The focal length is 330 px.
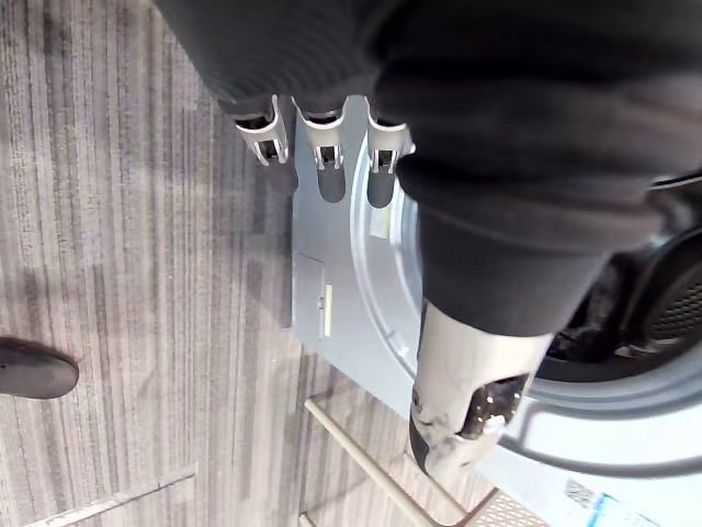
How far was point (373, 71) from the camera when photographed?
0.195 ft

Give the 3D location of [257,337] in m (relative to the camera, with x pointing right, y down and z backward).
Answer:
(-0.189, 0.119, -0.610)

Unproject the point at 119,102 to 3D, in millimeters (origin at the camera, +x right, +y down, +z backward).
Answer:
(-296, -210, -406)

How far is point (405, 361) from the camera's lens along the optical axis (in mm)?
392

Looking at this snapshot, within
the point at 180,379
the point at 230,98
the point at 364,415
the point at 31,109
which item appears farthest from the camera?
the point at 364,415

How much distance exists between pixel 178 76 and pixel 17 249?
0.945 ft

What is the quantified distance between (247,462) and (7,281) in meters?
0.510

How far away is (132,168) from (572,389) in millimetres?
549

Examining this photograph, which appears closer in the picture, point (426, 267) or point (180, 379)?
point (426, 267)

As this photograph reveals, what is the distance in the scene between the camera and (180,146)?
45.7cm

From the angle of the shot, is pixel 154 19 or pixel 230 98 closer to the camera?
pixel 230 98

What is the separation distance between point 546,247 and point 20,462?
26.69 inches

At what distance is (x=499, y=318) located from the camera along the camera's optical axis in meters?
0.066

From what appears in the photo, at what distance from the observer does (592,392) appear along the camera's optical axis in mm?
258

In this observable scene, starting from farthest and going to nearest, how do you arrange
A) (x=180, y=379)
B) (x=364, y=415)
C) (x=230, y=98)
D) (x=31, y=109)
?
1. (x=364, y=415)
2. (x=180, y=379)
3. (x=31, y=109)
4. (x=230, y=98)

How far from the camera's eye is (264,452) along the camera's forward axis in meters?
0.694

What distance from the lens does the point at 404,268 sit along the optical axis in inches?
14.93

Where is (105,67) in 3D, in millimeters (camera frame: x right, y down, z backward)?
(-301, -244, -390)

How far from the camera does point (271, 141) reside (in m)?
0.130

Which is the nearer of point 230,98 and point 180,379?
point 230,98

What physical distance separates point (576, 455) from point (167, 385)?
1.830 feet

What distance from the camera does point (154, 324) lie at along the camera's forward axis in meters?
0.500

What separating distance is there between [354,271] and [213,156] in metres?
0.271
